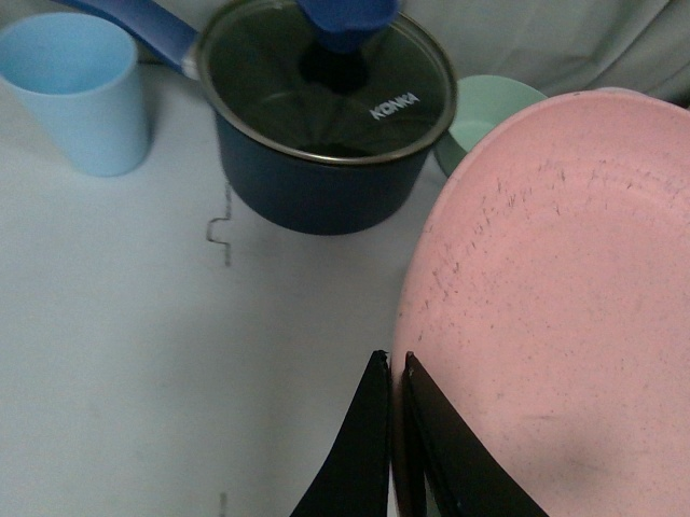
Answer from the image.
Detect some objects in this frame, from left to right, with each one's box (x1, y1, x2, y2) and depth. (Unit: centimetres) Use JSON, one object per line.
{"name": "light blue cup", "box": [0, 13, 150, 177], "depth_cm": 28.7}
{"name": "gray curtain", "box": [403, 0, 690, 106], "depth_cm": 37.9}
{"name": "green bowl", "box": [434, 75, 547, 177], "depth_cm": 38.9}

